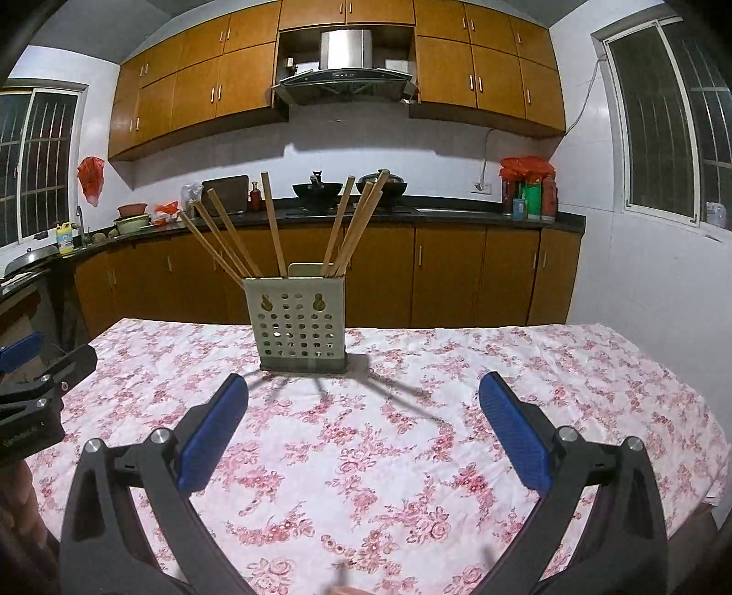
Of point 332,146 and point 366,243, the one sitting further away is point 332,146.
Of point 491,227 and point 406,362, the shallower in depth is point 406,362.
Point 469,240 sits 148 centimetres from the camera.
